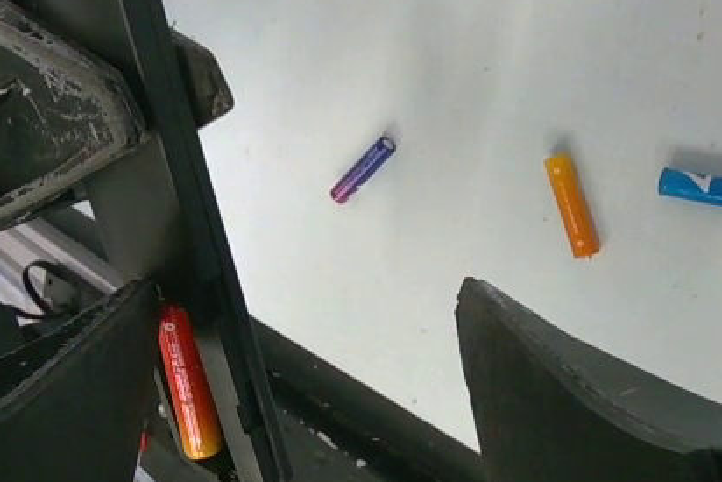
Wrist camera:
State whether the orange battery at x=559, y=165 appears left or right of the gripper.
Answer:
Right.
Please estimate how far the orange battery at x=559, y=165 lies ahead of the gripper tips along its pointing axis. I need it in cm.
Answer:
11.2cm.
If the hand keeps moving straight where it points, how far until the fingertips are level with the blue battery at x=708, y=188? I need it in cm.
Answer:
8.1cm.
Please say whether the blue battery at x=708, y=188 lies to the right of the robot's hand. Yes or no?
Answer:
Yes.
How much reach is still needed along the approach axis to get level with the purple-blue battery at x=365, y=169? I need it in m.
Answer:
0.157m.
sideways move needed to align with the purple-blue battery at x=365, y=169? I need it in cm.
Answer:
2.8cm right.
